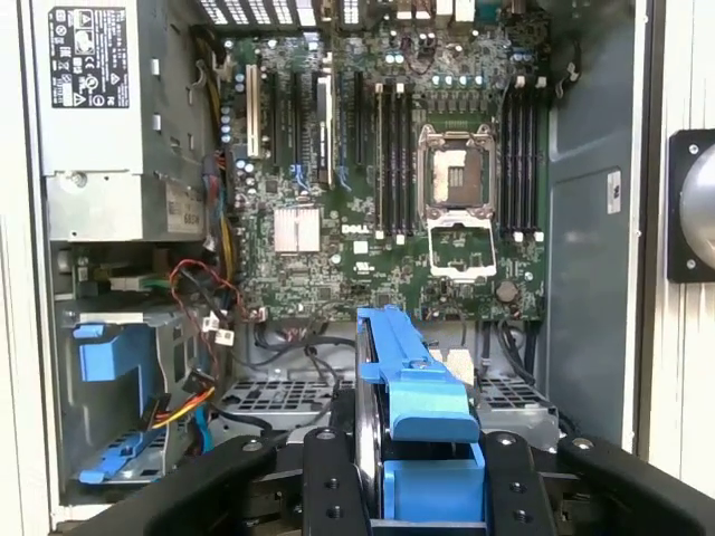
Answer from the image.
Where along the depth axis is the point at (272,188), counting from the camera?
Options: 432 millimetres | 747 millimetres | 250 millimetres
432 millimetres

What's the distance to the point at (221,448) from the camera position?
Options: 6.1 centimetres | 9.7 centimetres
9.7 centimetres

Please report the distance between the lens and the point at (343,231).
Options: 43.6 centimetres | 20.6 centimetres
43.6 centimetres

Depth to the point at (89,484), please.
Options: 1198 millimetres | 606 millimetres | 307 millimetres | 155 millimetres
307 millimetres

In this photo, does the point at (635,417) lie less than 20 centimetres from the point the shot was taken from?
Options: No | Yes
No

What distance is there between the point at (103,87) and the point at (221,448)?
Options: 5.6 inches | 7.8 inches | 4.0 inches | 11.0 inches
11.0 inches

